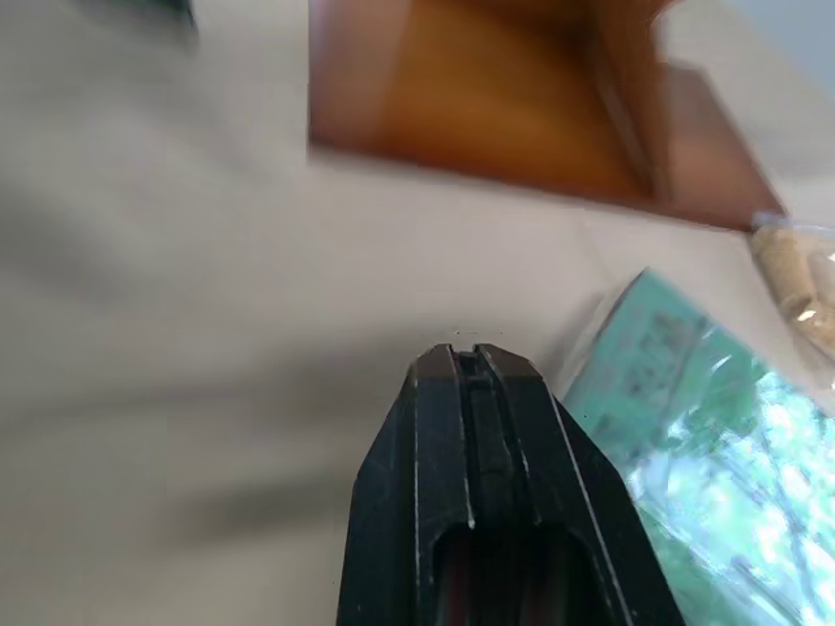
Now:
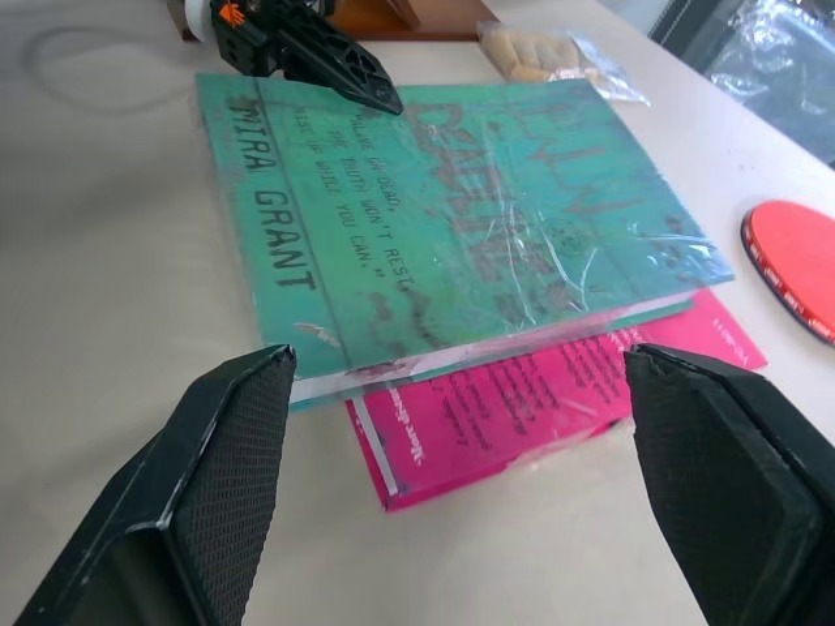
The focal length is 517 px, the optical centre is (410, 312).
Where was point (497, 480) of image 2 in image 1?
out of view
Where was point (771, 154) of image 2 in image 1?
out of view
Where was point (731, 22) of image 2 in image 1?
out of view
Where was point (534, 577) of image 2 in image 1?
out of view
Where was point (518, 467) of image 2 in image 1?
out of view
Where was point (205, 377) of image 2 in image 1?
on the gripper
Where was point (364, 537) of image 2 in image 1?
out of view
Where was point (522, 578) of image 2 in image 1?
out of view
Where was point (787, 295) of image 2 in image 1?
out of view
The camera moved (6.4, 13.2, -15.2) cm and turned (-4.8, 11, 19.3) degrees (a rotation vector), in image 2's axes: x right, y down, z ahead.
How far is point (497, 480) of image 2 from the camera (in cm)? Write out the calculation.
Match in image 1: out of view, so can't triangulate
Depth ≈ 22.5 cm
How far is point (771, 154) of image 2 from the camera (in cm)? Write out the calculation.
Match in image 1: out of view, so can't triangulate
Depth ≈ 50.0 cm
